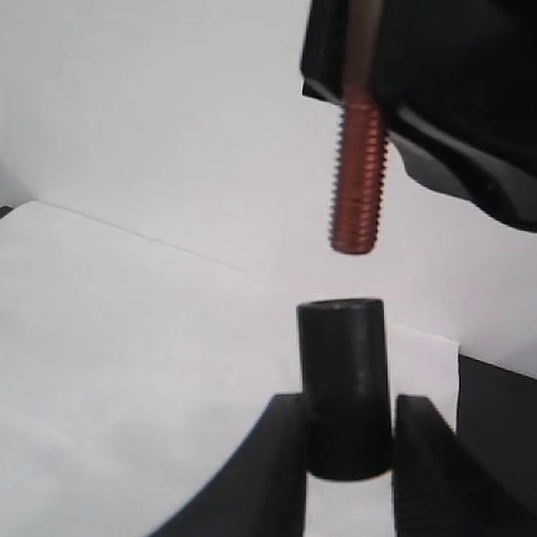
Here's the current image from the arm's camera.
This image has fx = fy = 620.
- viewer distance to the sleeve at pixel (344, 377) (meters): 0.12
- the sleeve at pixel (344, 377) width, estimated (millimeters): 17
